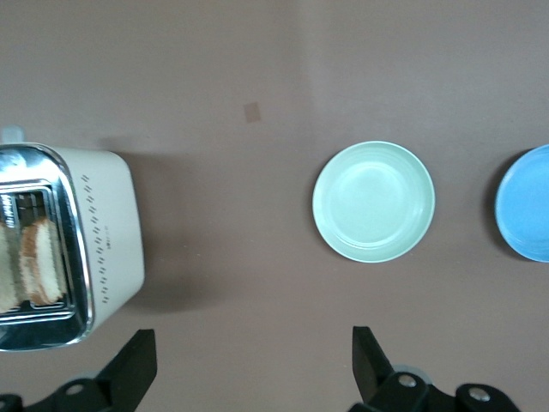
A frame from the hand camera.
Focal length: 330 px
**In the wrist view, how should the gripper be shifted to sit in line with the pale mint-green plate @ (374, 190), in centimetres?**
17.2 cm right; 5.9 cm up

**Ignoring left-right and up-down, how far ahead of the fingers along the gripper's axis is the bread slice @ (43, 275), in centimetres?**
21.5 cm

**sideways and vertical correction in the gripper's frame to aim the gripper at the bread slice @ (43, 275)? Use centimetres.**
26.1 cm left; 3.3 cm down

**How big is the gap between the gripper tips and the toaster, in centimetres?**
32.1 cm

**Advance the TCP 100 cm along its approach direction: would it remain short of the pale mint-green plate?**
Nope

